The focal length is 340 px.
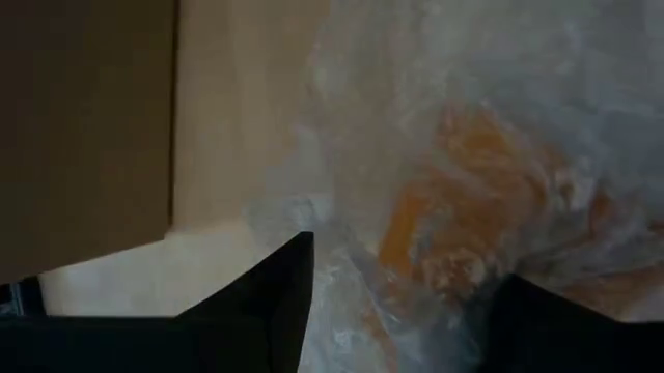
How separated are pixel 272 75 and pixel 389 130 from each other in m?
0.088

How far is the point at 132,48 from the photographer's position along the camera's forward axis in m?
0.218

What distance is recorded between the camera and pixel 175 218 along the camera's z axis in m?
0.267

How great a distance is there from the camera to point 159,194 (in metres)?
0.257

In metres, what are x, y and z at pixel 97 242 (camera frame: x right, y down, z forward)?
(-0.157, 0.035, 0.220)

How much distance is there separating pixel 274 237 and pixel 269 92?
0.096 metres

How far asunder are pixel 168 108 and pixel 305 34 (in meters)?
0.123

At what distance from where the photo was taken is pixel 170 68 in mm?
248

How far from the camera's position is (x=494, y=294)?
67mm

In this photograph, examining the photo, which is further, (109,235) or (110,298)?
(110,298)

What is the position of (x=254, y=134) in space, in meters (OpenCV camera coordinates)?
(-0.054, -0.038, 0.226)

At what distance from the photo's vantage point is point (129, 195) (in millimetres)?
236

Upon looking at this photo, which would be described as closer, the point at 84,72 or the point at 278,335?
the point at 278,335

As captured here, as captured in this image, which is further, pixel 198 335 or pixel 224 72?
pixel 224 72

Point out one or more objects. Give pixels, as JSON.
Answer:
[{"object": "mug", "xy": [467, 238]}]

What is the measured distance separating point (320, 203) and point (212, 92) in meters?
0.116

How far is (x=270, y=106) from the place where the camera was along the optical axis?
0.219 meters

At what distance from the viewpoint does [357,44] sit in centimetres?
18.8
